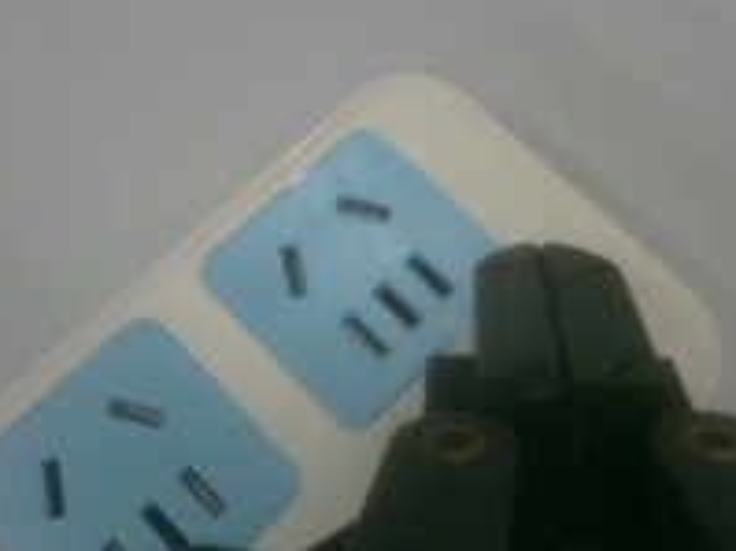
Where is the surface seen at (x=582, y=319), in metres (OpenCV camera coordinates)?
(0.023, 0.005, 0.084)

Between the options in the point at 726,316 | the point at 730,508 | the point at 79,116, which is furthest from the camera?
the point at 79,116

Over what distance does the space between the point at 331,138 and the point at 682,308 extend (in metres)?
0.059

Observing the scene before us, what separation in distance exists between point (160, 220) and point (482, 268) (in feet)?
0.224

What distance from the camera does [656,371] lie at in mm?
76

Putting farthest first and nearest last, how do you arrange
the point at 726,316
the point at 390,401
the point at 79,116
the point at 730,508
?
1. the point at 79,116
2. the point at 726,316
3. the point at 390,401
4. the point at 730,508

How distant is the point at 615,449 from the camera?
0.077 m

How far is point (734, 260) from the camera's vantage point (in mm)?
144

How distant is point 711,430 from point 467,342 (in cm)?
4.5

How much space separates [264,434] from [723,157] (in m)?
0.103

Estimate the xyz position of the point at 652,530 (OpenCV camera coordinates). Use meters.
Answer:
(0.026, 0.023, 0.071)

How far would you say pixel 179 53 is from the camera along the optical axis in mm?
167

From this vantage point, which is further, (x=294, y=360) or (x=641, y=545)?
(x=294, y=360)

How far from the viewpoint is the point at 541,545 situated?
0.262ft

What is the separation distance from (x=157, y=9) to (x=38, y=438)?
95 mm

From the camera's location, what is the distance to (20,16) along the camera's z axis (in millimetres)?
172

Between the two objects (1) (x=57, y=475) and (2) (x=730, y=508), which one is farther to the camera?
(1) (x=57, y=475)

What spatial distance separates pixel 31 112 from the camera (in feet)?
0.541

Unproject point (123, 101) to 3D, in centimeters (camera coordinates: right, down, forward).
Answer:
(-4.7, -3.4, 16.4)

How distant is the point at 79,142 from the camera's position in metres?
0.162

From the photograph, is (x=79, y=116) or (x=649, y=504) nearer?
(x=649, y=504)

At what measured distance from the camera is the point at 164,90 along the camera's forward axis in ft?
0.540

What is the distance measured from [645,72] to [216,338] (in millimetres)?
101
